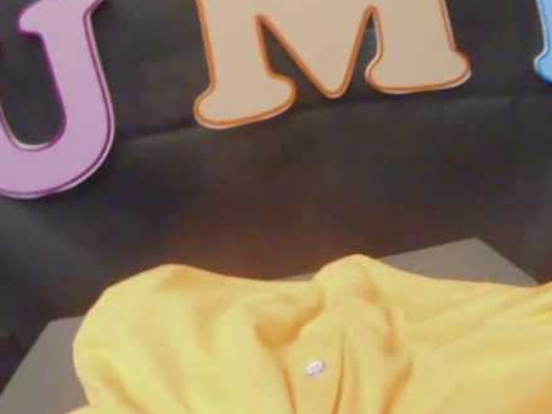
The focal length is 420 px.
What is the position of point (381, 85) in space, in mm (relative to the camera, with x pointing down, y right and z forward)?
(-174, 124, 480)

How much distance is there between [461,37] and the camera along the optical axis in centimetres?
45.8

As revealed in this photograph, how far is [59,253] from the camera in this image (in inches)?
21.34

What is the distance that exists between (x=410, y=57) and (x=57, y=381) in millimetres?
526

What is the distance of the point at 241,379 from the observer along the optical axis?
6.31 inches

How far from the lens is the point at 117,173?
1.659 feet

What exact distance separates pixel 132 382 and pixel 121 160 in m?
0.39

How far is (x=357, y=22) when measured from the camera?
1.455 ft

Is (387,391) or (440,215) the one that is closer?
(387,391)

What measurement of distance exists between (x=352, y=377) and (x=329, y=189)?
15.48 inches

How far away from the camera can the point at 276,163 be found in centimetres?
51.5

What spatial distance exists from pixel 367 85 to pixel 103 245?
1.372ft

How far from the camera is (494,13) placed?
0.44 m

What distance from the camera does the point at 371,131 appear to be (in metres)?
0.50

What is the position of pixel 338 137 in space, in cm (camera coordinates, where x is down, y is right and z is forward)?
(-9.9, 7.5, 50.5)

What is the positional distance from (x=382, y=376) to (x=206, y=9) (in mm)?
456

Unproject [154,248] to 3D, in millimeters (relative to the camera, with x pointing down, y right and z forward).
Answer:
(60, -166, 548)

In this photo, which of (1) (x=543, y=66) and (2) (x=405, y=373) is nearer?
(2) (x=405, y=373)

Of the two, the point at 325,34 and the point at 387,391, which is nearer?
the point at 387,391

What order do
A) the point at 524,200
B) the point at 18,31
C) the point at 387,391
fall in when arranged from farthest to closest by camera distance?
the point at 524,200, the point at 18,31, the point at 387,391

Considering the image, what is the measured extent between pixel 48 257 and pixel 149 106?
0.29 metres

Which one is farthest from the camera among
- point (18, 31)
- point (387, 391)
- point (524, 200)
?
point (524, 200)

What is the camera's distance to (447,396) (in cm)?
13.6
